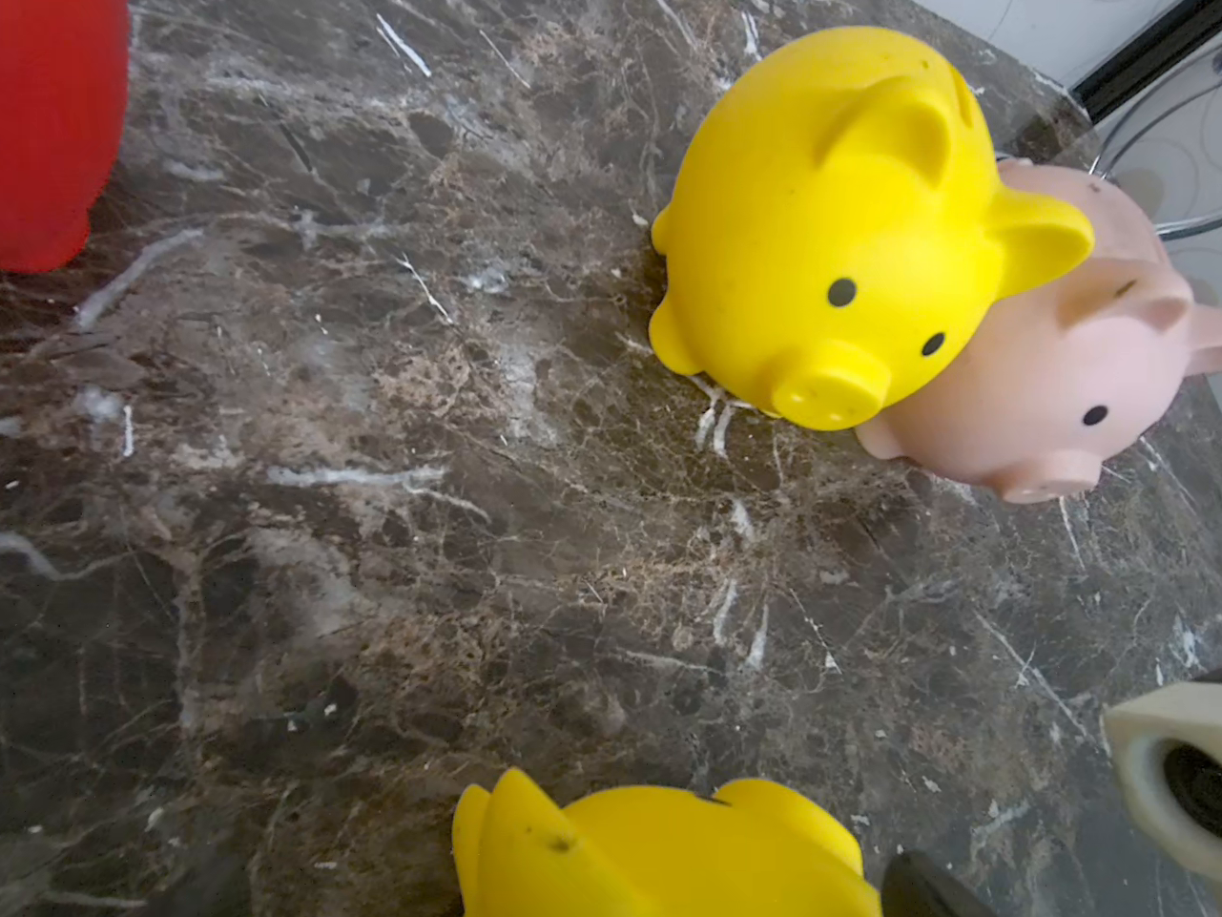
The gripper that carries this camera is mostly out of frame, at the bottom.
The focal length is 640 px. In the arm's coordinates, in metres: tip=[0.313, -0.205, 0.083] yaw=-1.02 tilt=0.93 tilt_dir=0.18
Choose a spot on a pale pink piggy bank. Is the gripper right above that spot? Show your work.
Pale pink piggy bank: at (1079, 355)
Where the gripper would land: (425, 854)
Offset right in the image ~ 0.185 m
Offset up in the image ~ 0.140 m
Image right, in the arm's axes = (cos(yaw), sin(yaw)) = (cos(-1.02), sin(-1.02)) = (0.523, -0.852)
Image up, in the arm's axes = (-sin(yaw), cos(yaw)) = (0.852, 0.523)
Move = offset right * image right + offset up * image up = 0.185 * (0.523, -0.852) + 0.140 * (0.852, 0.523) = (0.216, -0.084) m
Goal = tip + move = (0.313, -0.205) + (0.216, -0.084) = (0.529, -0.289) m
Length of the move = sqrt(0.216**2 + (-0.084)**2) = 0.232 m
Lined up (within 0.02 m)? 0.232 >= 0.02, so no
